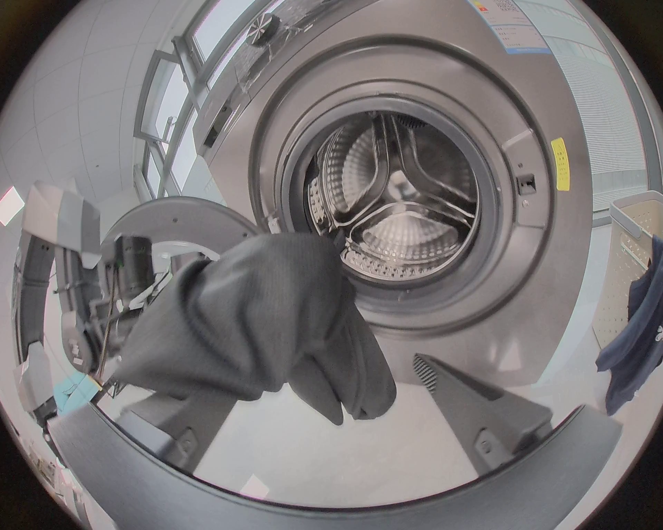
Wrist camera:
distance from the drum at (x=401, y=199) to the surface at (x=385, y=426), in centimeters? A rough figure will do. Number only.

60

Range to the surface at (x=359, y=179), in centimeters? A rough figure will do. Number only.

50

Quick check: how far is the surface at (x=274, y=226) from the surface at (x=359, y=179), in centimeters? A rough figure will do. Number only.

31

Please tell me the depth of the drum at (x=401, y=199) as seen from the camera. (Unit: centimeters) A rough figure will do. Number only.

46

Distance of the surface at (x=385, y=426) from the lens, in centimeters? A rough figure will do. Number only.

34

